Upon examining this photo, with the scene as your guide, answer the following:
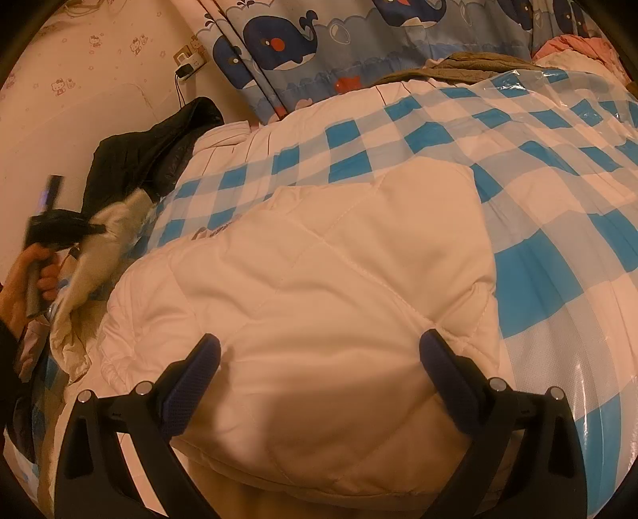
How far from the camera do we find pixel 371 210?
139 mm

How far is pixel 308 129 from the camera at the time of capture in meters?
0.413

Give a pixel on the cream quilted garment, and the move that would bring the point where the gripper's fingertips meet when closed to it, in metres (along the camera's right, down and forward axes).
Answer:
(319, 280), offset (-0.001, -0.030, 0.004)

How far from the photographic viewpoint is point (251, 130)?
586 mm

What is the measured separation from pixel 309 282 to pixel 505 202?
0.159 metres

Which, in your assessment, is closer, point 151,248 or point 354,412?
point 354,412

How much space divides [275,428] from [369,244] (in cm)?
10.7

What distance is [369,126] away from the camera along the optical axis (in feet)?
1.108

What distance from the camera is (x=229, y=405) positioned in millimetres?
106

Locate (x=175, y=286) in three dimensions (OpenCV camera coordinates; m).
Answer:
(-0.109, 0.014, 0.163)

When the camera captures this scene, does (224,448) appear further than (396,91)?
No

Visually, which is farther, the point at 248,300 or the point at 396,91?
the point at 396,91

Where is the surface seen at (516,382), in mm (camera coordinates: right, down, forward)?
(87, 51, 73)

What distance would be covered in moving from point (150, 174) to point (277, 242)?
2.018ft

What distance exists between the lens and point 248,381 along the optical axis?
112mm

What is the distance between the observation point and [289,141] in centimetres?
42.1

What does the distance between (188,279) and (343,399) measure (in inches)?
5.19

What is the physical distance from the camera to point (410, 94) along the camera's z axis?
1.083 ft
